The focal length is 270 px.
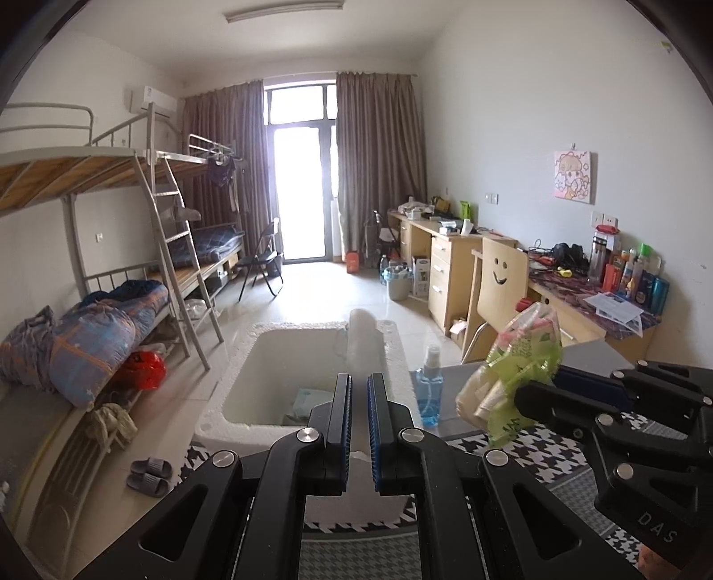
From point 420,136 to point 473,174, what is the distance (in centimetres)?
143.3

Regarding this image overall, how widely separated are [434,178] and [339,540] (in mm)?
3561

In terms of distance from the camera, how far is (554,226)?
4.246ft

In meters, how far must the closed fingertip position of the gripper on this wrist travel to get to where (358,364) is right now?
0.01

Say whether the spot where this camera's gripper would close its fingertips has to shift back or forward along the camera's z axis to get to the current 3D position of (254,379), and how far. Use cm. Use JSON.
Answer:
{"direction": "forward", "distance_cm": 13.3}

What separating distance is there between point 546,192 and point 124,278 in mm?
3232

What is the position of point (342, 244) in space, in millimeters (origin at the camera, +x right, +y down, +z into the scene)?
(-220, -886, 3585)

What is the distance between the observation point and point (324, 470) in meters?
0.07

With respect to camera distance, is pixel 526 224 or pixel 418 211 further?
pixel 418 211

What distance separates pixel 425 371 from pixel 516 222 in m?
1.85

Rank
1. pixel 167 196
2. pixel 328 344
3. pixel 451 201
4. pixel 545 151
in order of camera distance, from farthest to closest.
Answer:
1. pixel 451 201
2. pixel 167 196
3. pixel 545 151
4. pixel 328 344

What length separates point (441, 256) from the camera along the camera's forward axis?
1845 mm

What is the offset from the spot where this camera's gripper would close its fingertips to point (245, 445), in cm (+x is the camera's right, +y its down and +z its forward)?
(-7.8, 5.9, 3.2)

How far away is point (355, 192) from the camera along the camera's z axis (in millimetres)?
3322

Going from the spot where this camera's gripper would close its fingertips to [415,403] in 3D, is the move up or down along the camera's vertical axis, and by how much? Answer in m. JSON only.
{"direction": "down", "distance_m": 0.034}

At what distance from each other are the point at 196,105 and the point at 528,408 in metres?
4.35

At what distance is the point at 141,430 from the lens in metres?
1.06

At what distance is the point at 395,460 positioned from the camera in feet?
0.25

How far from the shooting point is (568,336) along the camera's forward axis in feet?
2.41

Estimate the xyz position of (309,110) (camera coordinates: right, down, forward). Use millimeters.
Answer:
(-657, -2675, 2923)

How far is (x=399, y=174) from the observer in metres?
3.30

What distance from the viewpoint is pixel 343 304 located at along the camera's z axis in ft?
8.31

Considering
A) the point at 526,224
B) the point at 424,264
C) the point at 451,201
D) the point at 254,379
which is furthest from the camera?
the point at 451,201

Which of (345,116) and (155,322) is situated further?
(345,116)

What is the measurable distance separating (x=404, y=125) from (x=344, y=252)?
6.376ft

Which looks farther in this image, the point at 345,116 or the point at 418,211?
the point at 345,116

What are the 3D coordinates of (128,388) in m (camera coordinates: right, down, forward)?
(-1.383, 0.467, 1.169)
